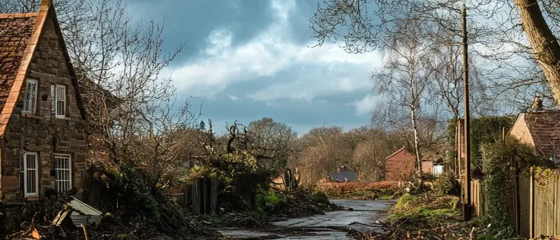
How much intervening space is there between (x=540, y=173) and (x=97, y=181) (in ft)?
44.5

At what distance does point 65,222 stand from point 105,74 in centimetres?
1272

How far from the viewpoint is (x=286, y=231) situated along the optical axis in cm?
2898

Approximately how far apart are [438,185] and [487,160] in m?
17.9

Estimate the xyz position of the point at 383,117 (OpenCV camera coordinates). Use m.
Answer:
(7.58, -0.18, 61.03)

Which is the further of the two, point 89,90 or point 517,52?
point 89,90

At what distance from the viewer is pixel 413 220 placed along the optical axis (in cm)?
3030

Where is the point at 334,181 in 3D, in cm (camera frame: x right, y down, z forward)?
(480, 550, 7314)

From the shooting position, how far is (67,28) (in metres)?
35.4

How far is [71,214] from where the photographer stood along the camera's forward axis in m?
21.5

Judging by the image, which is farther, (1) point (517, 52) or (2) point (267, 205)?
(2) point (267, 205)

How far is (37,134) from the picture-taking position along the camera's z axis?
23.0 meters

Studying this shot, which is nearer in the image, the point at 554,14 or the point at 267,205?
the point at 554,14

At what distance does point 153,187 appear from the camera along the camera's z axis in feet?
87.3

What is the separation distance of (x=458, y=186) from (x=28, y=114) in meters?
26.2

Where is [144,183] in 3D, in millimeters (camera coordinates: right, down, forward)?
(-4340, 2027, 26109)

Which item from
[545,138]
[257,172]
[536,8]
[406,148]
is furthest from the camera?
[406,148]

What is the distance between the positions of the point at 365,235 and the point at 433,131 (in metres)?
47.4

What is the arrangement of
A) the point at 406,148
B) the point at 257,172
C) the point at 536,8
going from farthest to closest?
the point at 406,148
the point at 257,172
the point at 536,8

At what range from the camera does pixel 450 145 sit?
5403 centimetres

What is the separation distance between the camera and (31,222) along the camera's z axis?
834 inches

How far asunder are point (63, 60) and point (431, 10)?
532 inches

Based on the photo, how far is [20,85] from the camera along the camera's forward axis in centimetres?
2194
